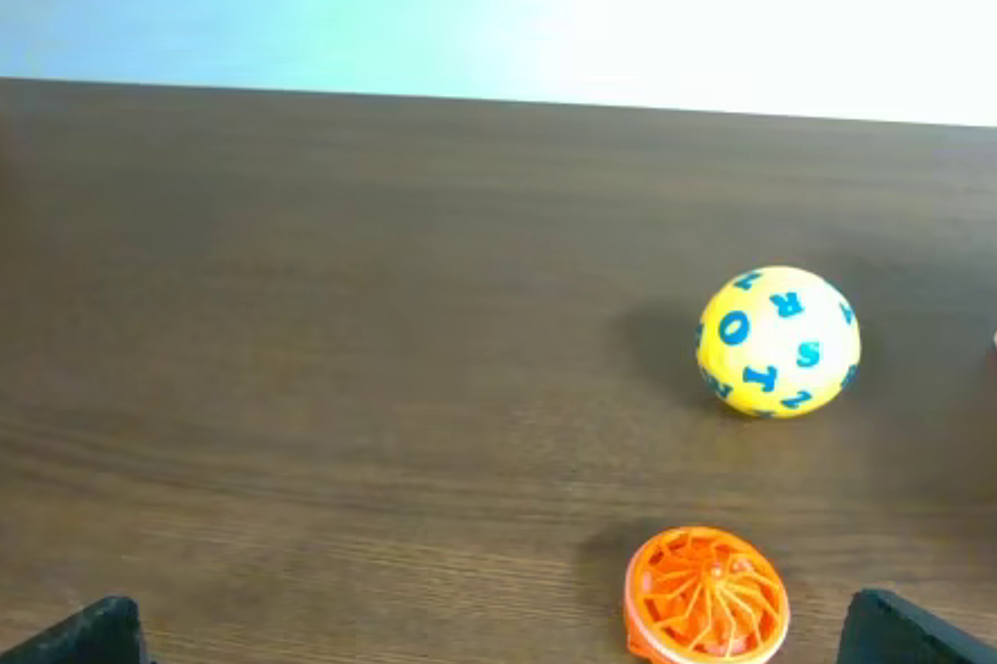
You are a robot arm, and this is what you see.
Is the width of the yellow ball above 9.2 centimetres?
[A] Yes [B] No
Answer:
B
Need depth of the yellow ball from the camera.
[A] 28.5 centimetres [B] 14.6 centimetres [C] 55.8 centimetres [D] 7.5 centimetres
Answer:
A
